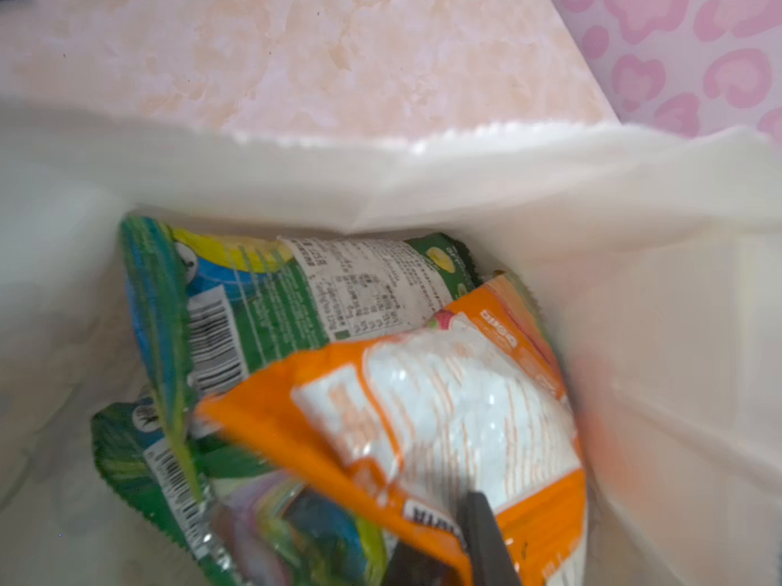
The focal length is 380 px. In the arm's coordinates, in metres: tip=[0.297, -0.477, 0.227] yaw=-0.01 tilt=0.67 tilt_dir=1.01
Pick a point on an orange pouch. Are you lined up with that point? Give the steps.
Orange pouch: at (434, 408)
Going straight down, the gripper lands at: (338, 395)
Offset right in the image ≈ -0.005 m, ignoring height (the point only appears right of the landing spot because of the viewpoint)
Offset up in the image ≈ 0.027 m, ignoring height (the point only appears below the landing spot because of the viewpoint)
Image right, in the arm's axes = (cos(yaw), sin(yaw)) = (cos(-0.01), sin(-0.01)) = (1.000, -0.010)
Image up, in the arm's axes = (-sin(yaw), cos(yaw)) = (0.010, 1.000)
Move = offset right · image right + offset up · image up = -0.005 · (1.000, -0.010) + 0.027 · (0.010, 1.000) = (-0.005, 0.027) m
New position = tip + move = (0.297, -0.477) + (-0.005, 0.027) = (0.292, -0.450) m
Length of the move = √((-0.005)² + 0.027²) = 0.027 m
Lined up (within 0.02 m)? 0.027 ≥ 0.02, so no
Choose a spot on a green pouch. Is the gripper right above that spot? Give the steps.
Green pouch: at (272, 307)
Going straight down, the gripper lands at: (338, 395)
Offset right in the image ≈ -0.042 m
Offset up in the image ≈ 0.051 m
Image right, in the arm's axes = (cos(yaw), sin(yaw)) = (cos(-0.01), sin(-0.01)) = (1.000, -0.010)
Image up, in the arm's axes = (-sin(yaw), cos(yaw)) = (0.010, 1.000)
Move = offset right · image right + offset up · image up = -0.042 · (1.000, -0.010) + 0.051 · (0.010, 1.000) = (-0.041, 0.051) m
New position = tip + move = (0.297, -0.477) + (-0.041, 0.051) = (0.256, -0.426) m
Length of the move = √((-0.041)² + 0.051²) = 0.065 m
Lined up (within 0.02 m)? 0.065 ≥ 0.02, so no
